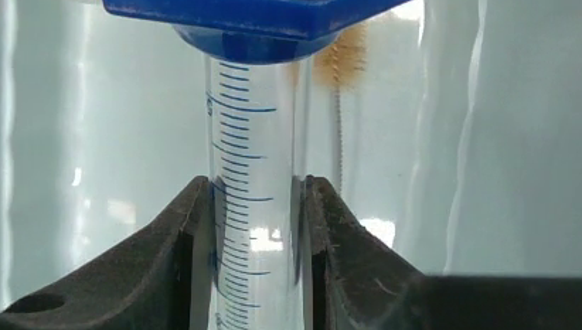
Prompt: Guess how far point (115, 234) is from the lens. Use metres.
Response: approx. 0.290 metres

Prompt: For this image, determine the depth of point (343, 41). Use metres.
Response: approx. 0.260 metres

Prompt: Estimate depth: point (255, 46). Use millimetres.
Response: approx. 101 millimetres

